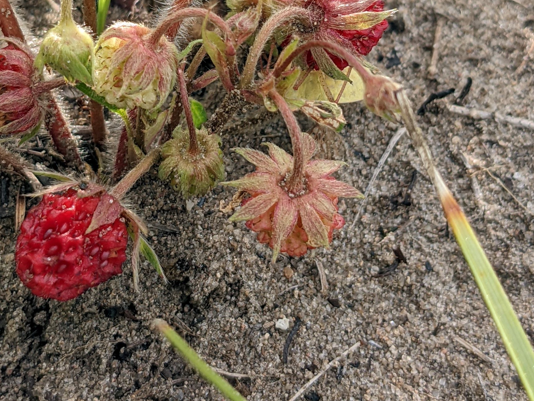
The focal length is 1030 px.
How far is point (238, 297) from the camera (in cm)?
13.6
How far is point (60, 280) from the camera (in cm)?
12.1
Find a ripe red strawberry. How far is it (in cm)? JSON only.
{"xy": [337, 7], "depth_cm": 11.8}
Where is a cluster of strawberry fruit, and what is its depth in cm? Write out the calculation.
Position in the image: (157, 108)
Opposite edges: (21, 226), (384, 25)
Apparent size = √((384 - 21)² + (226 - 25)²) = 415 px
Real size ≈ 4.9 cm
Depth = focal length · real size / apparent size = 1030 · 4.9 / 415 = 12.2 cm
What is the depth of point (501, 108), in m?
0.155
